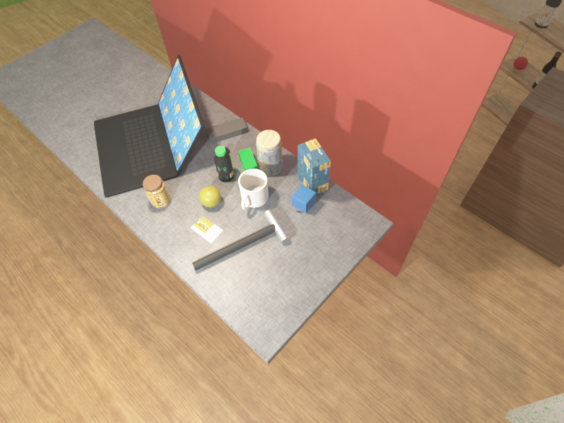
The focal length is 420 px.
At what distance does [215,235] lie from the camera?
1.249 metres

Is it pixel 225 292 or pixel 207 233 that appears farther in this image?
pixel 207 233

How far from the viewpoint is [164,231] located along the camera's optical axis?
4.147ft

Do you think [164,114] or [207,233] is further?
[164,114]

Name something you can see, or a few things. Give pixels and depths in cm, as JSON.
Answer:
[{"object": "card", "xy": [206, 229], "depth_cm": 126.2}, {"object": "mug", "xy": [253, 183], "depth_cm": 133.2}, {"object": "bottle", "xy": [223, 165], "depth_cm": 128.3}, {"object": "block", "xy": [226, 130], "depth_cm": 144.0}]

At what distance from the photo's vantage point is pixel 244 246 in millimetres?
1216

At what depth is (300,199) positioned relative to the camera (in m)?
1.246

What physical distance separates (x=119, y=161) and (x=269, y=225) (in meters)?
0.576

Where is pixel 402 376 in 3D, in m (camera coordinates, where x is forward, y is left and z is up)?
(1.869, -0.542, -0.737)

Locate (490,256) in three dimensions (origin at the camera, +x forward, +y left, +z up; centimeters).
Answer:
(216.8, -108.3, -23.3)

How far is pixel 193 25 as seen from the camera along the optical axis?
1914mm

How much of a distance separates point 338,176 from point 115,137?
3.100ft

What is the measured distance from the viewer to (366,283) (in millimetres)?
2111

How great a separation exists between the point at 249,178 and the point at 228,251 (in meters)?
0.249

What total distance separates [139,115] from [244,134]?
0.398m

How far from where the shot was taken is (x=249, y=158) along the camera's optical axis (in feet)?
4.447

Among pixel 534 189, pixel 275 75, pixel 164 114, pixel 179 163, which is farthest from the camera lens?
pixel 534 189

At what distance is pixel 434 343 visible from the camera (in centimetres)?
194.0
